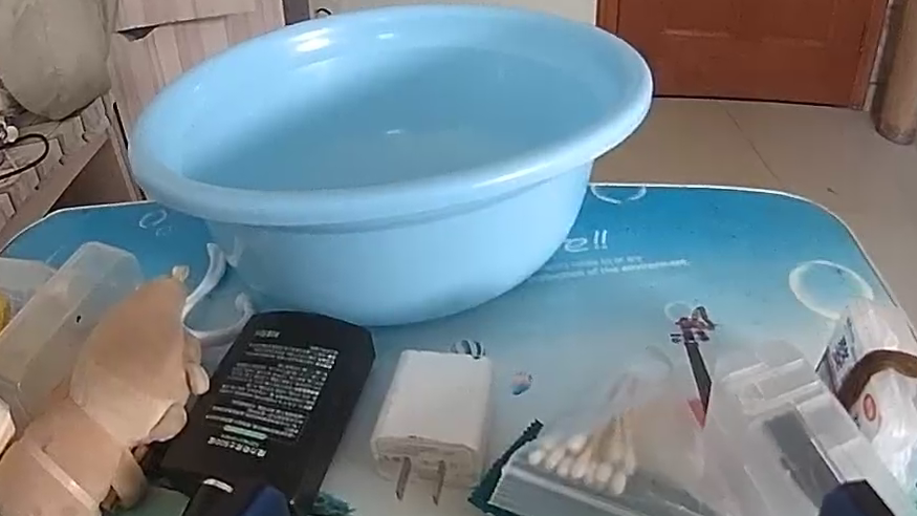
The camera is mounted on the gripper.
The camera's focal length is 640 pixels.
Query: From the camera's view, which side of the tan plush toy should you push, left or right, to slide it away from the charger?
Result: right
Query: Would turning the camera left reduce the error in centring the tan plush toy?
Result: yes
Query: Would the smaller frosted plastic box seen at (x=28, y=363) be cut away before the middle if you cropped the photo bit by bit from its left side?
Result: yes
Query: Which of the blue basin seen at (x=285, y=130) or the charger would be the wrong answer to 'which is bigger in real life?'
Result: the charger
Query: If every pixel's x were replaced by width minus x, which side would the smaller frosted plastic box seen at (x=28, y=363) land on, right or left?
Result: right
Query: Would it be a mistake to say the blue basin seen at (x=285, y=130) is smaller than the charger?
Result: yes
